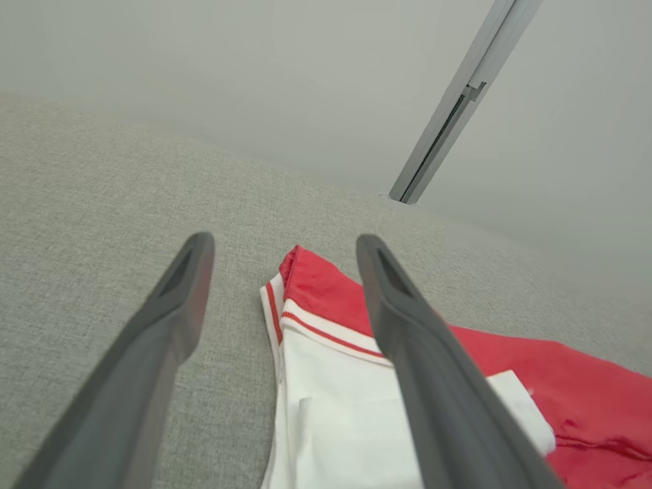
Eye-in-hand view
closer to camera (point (329, 171) vs point (263, 480)): Point (263, 480).
point (188, 392) camera range: 18.1 centimetres.
real distance point (340, 24) to point (513, 19): 28.7 centimetres.
point (513, 19) camera distance: 61.8 centimetres.
shallower of point (643, 246) and point (340, 24): Point (340, 24).
point (353, 17) z distance from camera: 60.5 centimetres.
Euclidean distance point (643, 246) to point (353, 17): 82.0 centimetres.
straight-line distance point (263, 480) to point (188, 392): 5.1 centimetres.
